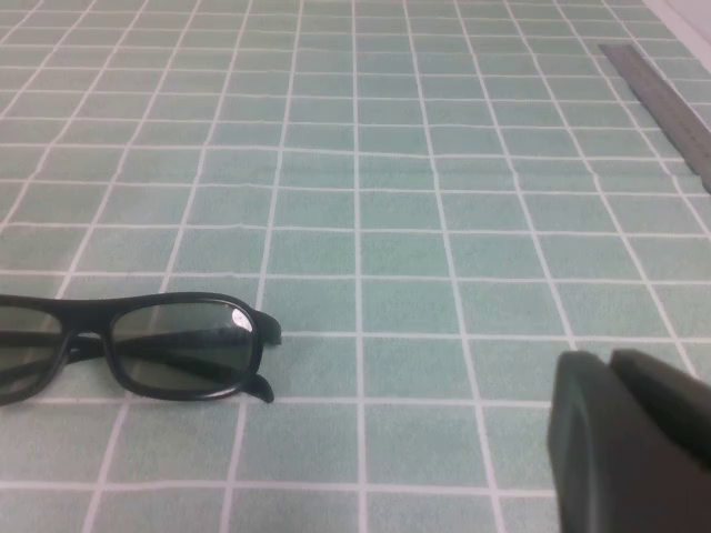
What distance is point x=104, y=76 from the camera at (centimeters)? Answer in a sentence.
The camera is separated from point x=104, y=76 by 50cm.
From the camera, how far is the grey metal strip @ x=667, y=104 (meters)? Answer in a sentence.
The z-distance from the camera to the grey metal strip @ x=667, y=104 is 0.49m.
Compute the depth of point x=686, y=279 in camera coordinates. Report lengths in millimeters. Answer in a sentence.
The z-distance from the camera to point x=686, y=279 is 346mm.
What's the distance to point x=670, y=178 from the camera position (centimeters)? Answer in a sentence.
In this image, the depth of point x=670, y=178 is roughly 42cm.
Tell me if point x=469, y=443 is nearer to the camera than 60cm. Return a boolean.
True
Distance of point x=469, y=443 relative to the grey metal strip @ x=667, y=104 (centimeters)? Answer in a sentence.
As the crow flies, the grey metal strip @ x=667, y=104 to point x=469, y=443 is 34cm.
